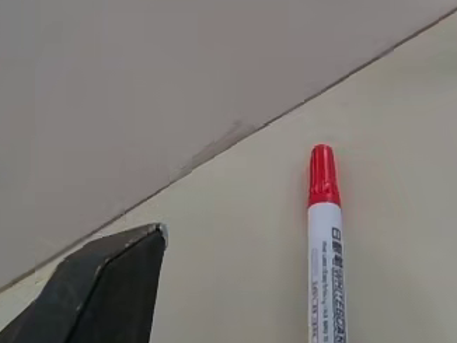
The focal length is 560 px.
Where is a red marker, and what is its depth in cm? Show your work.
Location: (327, 305)
Endpoints: (309, 308), (345, 308)
Size in pixels = 345 − 309 = 36 px
True size ≈ 1.3 cm
Distance = focal length × true size / size in pixels = 560 × 1.3 / 36 = 20.2 cm
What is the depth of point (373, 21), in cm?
29.6
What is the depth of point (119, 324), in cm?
7.9
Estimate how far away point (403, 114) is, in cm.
25.7
